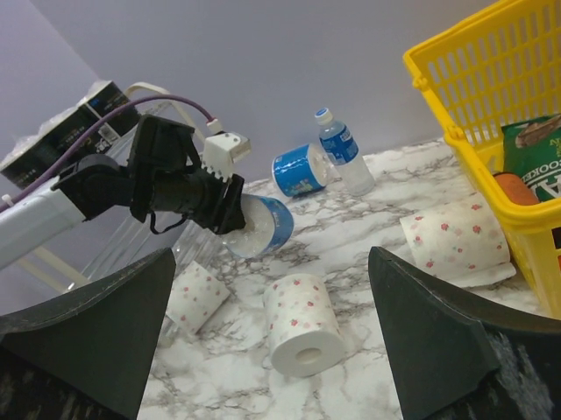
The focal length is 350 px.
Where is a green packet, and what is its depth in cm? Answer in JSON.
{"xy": [532, 140], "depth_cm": 53.4}
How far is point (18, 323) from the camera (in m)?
0.073
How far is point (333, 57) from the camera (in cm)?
73.2
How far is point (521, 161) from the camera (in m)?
0.533
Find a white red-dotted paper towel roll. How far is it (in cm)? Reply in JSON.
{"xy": [307, 345], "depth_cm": 47.8}
